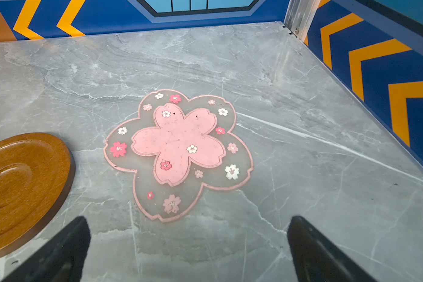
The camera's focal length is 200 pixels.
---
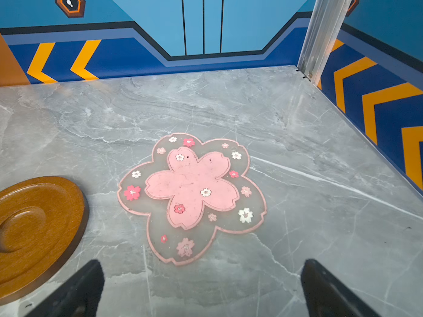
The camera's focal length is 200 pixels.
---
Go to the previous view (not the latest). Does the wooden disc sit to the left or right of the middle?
Left

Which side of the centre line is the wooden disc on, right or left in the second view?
Left

